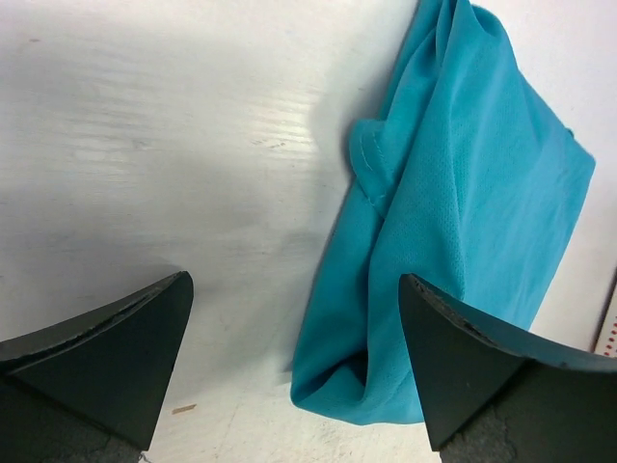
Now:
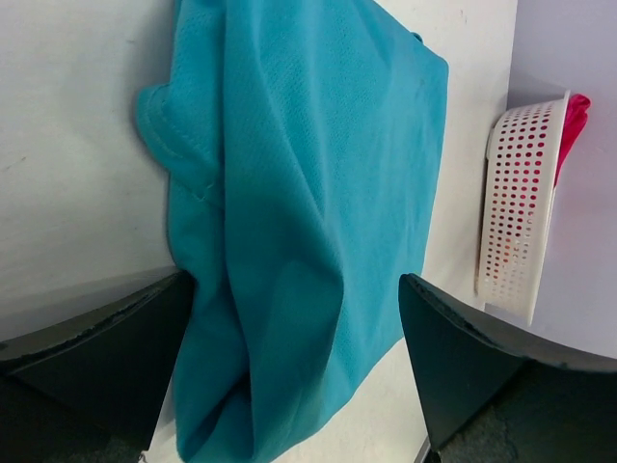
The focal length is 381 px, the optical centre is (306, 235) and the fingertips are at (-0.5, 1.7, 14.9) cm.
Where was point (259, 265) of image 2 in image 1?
[399, 265]
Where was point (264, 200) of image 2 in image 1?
[422, 215]
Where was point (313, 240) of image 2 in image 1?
[450, 256]
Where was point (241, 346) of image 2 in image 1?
[362, 328]
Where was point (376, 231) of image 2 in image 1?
[491, 283]
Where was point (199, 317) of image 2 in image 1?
[331, 298]
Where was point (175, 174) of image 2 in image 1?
[361, 181]
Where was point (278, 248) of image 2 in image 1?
[419, 255]
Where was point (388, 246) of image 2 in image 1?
[498, 300]
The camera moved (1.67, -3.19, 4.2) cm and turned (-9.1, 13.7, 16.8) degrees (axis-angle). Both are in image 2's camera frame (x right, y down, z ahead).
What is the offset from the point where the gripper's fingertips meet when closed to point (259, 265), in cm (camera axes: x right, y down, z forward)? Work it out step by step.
Match in image 1: (399, 265)
Lens distortion: small
Without the rotation = (399, 265) rotated by (9.1, -13.7, -16.8) degrees = (303, 191)
Shift in y = 191 − 265 = -74 px
Pixels from centre = 191 − 235 = -44 px
Depth = (focal length × move down − pixels from centre × move ahead) / shift = (381 × (-3.19) − (-44) × 4.2) / (-74) = (-1215.39 − (-184.8)) / (-74) = -1030.59 / (-74) = 13.9 cm
Right of the camera = (x − centre x) × depth / focal length = (259 − 306) × 13.9 / 381 = -1.7 cm
Down from the camera = (y − centre y) × depth / focal length = (265 − 235) × 13.9 / 381 = 1.1 cm
Offset = (right, down, depth) − fingertips = (-1.7, 1.1, 13.9) − (-0.5, 1.7, 14.9) = (-1.2, -0.6, -1.0) cm
Would the fingertips close on that exact spot? maybe
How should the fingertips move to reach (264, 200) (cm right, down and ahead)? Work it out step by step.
Match in image 1: (422, 215)
Lens distortion: small
Without the rotation = (422, 215) rotated by (9.1, -13.7, -16.8) degrees = (311, 137)
Shift in y = 137 − 200 = -63 px
Pixels from centre = 137 − 235 = -98 px
Depth = (focal length × move down − pixels from centre × move ahead) / shift = (381 × (-3.19) − (-98) × 4.2) / (-63) = (-1215.39 − (-411.6)) / (-63) = -803.79 / (-63) = 12.8 cm
Right of the camera = (x − centre x) × depth / focal length = (264 − 306) × 12.8 / 381 = -1.4 cm
Down from the camera = (y − centre y) × depth / focal length = (200 − 235) × 12.8 / 381 = -1.2 cm
Offset = (right, down, depth) − fingertips = (-1.4, -1.2, 12.8) − (-0.5, 1.7, 14.9) = (-0.9, -2.9, -2.1) cm
Would the fingertips close on that exact spot? no
